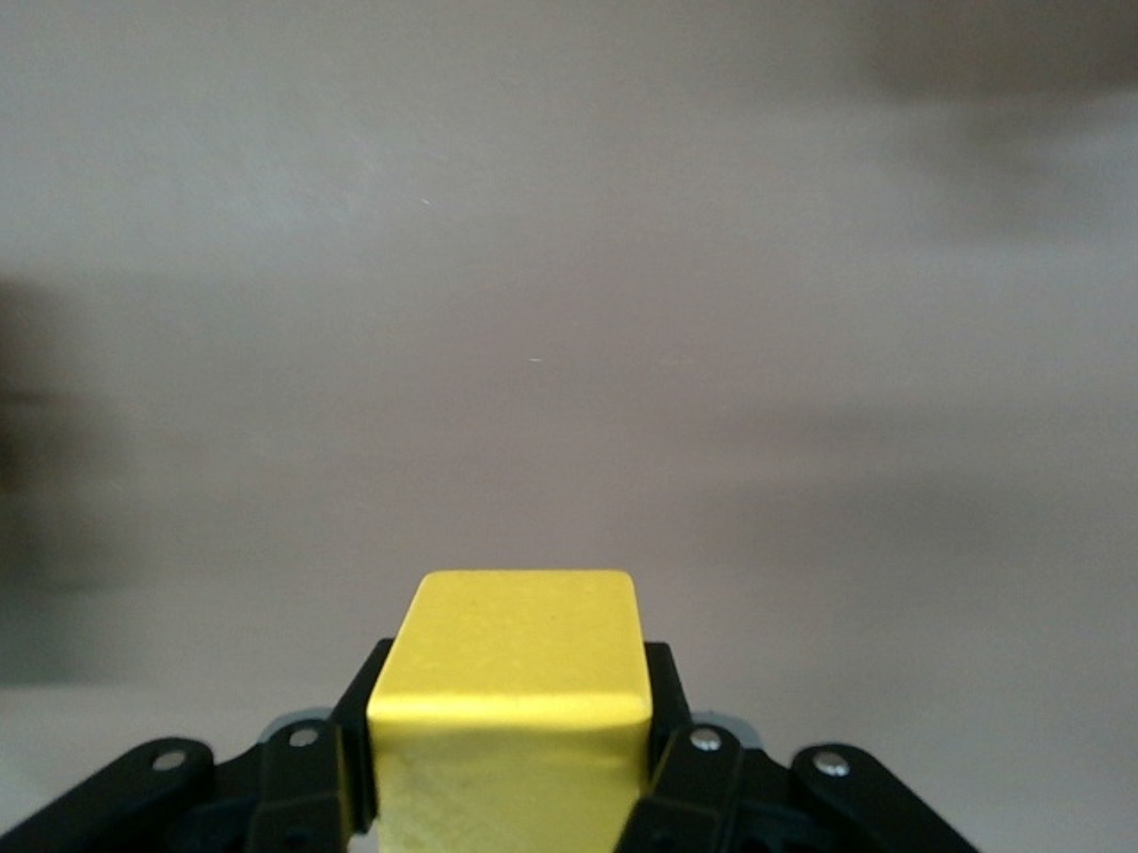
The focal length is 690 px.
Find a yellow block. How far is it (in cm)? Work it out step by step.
Pixel: (511, 702)
Endpoints: (368, 711), (651, 711)
Apparent size = 651 - 368 = 283 px
Physical size ≈ 4.9 cm
Distance from the camera = focal length × physical size / apparent size = 690 × 4.9 / 283 = 11.9 cm
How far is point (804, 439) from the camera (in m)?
0.55
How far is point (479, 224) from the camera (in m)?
0.52
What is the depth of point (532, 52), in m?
0.49
